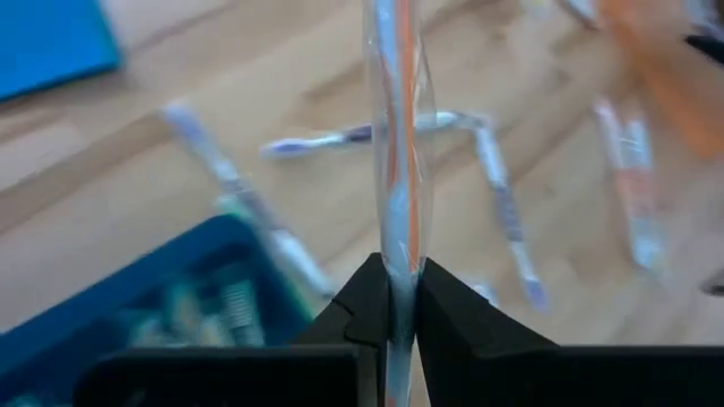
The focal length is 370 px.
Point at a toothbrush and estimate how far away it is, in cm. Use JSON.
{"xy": [489, 150], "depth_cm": 34.1}
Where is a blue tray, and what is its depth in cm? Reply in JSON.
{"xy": [51, 348], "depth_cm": 21.5}
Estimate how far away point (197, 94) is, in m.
0.273
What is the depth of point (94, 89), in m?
0.252
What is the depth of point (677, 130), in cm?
43.2
